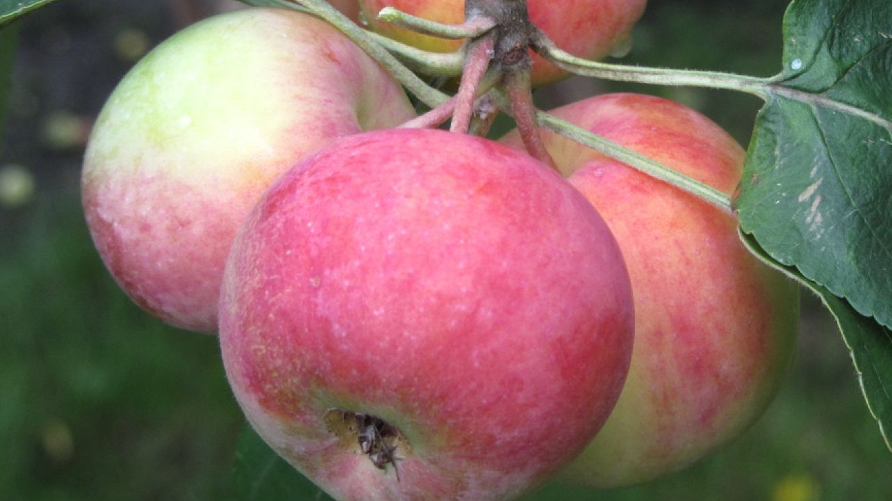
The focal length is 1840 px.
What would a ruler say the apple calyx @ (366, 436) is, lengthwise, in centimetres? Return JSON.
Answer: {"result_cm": 1.4}
